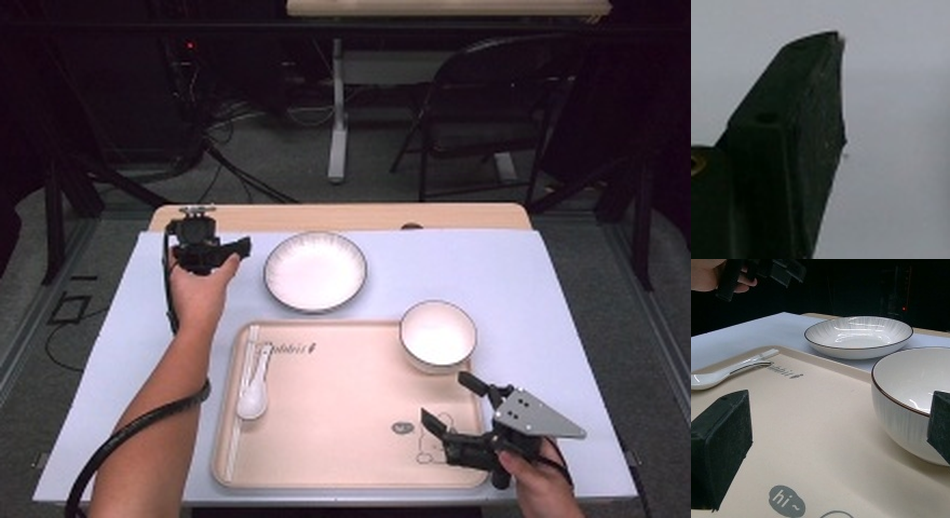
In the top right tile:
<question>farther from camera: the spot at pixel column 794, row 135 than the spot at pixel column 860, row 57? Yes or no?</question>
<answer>no</answer>
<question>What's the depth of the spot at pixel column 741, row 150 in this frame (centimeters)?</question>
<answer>7.8 cm</answer>
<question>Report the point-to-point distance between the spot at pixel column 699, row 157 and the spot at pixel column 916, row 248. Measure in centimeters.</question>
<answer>13.9 cm</answer>
